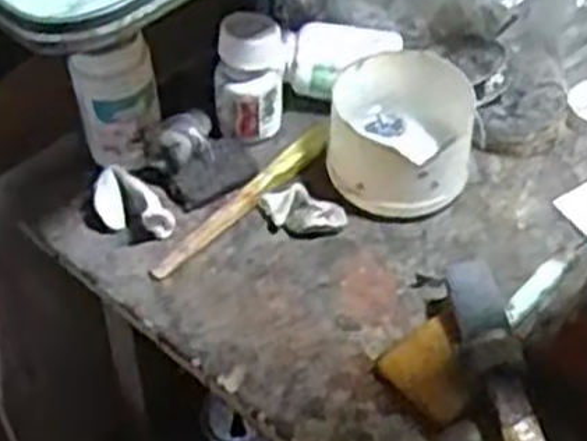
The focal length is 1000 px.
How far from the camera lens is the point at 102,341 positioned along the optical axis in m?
0.754

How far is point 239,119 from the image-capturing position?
0.651m

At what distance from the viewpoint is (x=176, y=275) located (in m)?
0.592

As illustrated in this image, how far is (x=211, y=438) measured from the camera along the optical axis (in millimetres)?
794

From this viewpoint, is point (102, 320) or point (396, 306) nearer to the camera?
point (396, 306)

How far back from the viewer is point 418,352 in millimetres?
540

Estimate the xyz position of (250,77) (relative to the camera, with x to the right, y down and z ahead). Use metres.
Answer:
(-0.027, -0.090, 0.628)

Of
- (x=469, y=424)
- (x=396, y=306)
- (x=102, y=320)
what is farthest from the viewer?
(x=102, y=320)

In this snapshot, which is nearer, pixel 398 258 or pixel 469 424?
pixel 469 424

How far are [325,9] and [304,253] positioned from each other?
186mm

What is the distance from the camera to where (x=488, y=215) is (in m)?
0.628

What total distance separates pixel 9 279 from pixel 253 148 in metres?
0.197

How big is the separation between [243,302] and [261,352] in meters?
0.036

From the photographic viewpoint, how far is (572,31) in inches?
27.81

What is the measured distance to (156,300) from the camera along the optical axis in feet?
1.912

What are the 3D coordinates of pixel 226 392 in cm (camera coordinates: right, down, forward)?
(-3.6, 9.3, 54.6)

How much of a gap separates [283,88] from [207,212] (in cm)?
10.3

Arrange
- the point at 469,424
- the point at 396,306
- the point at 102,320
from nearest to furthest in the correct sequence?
the point at 469,424
the point at 396,306
the point at 102,320

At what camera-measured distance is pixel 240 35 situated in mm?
631

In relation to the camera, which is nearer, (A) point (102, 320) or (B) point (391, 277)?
(B) point (391, 277)

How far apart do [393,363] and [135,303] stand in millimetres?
154

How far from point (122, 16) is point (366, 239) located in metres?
0.222

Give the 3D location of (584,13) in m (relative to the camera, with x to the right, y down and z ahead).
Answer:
(0.203, -0.145, 0.702)
